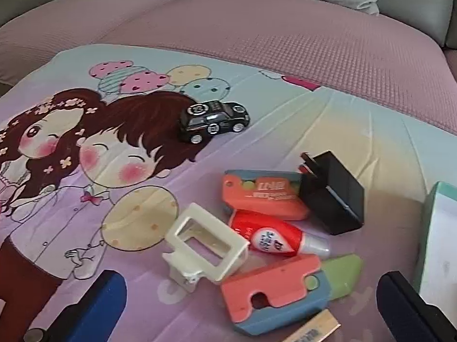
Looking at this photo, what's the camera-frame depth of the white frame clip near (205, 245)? approx. 19.7 centimeters
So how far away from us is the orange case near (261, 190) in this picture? approx. 22.7 centimeters
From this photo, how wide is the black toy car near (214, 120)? approx. 3.5 centimeters
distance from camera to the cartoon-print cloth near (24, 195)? approx. 23.4 centimeters
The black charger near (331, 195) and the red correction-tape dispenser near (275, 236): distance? approx. 4.8 centimeters
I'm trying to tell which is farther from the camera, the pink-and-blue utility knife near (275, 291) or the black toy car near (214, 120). the black toy car
